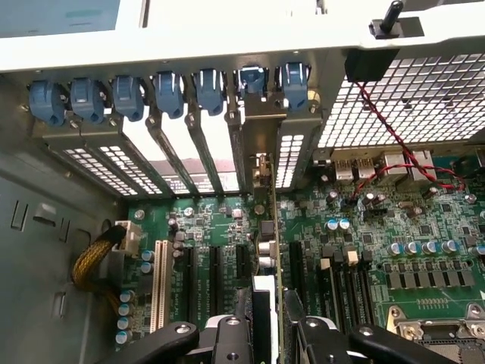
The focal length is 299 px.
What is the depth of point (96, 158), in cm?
17.6
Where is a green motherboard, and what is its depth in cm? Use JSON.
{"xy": [425, 227], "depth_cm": 23.2}
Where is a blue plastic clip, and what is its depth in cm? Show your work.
Position in the image: (167, 91)
Opposite edges: (165, 71), (172, 118)
Span in pixels = √((172 − 165)² + (118 − 71)²) = 48 px
Physical span ≈ 2.2 cm
Depth = focal length × physical span ÷ span in pixels = 299 × 2.2 ÷ 48 = 13.7 cm
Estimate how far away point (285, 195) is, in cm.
24.9
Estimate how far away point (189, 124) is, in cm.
15.1
